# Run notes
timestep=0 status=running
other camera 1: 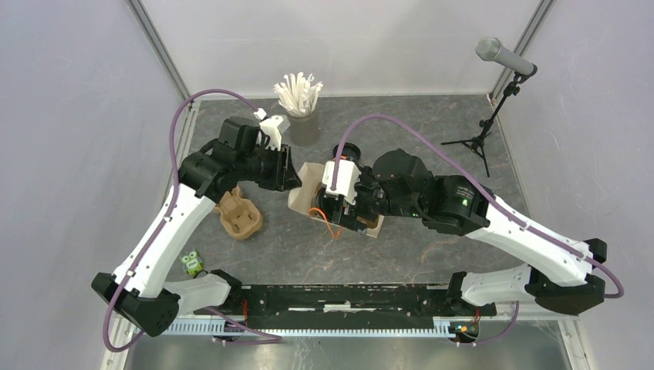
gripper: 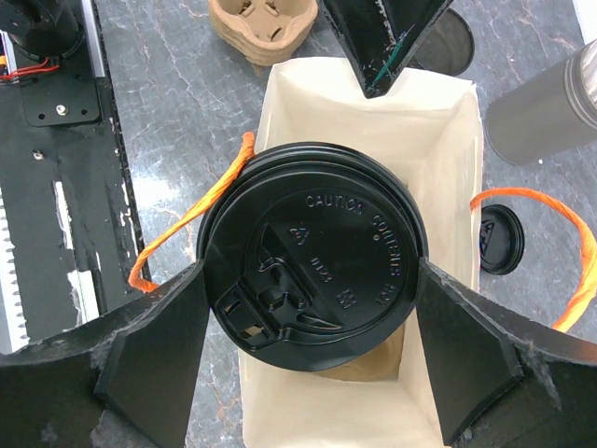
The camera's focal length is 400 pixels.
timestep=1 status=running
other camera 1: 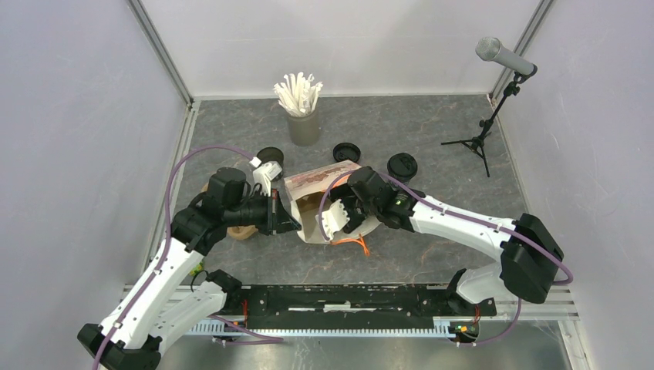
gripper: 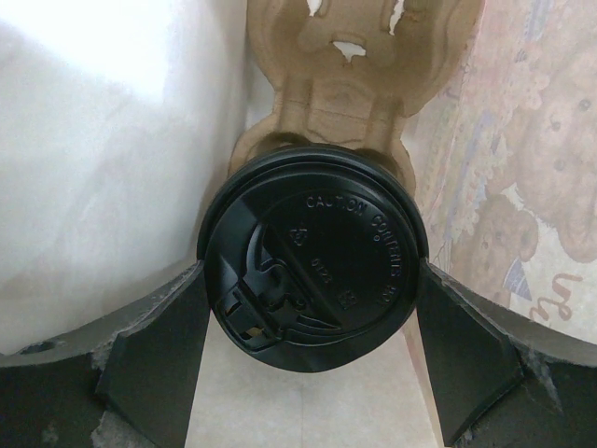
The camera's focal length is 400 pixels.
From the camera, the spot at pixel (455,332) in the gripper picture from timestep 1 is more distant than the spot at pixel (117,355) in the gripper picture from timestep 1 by 24 millimeters.
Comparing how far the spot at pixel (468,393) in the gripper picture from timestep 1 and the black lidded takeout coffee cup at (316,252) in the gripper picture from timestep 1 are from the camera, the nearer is the spot at pixel (468,393) in the gripper picture from timestep 1.
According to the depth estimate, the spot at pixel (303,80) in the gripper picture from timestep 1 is 157 millimeters from the camera.
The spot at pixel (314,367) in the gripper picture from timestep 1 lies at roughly 153 millimeters from the camera.
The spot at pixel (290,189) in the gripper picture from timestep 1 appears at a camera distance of 134 millimeters.
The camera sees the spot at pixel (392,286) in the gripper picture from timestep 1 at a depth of 141 millimeters.
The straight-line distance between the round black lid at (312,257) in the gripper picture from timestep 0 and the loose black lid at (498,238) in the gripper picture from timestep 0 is 468 millimeters.
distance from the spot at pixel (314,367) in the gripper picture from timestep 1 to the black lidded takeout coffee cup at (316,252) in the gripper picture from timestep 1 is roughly 47 millimeters
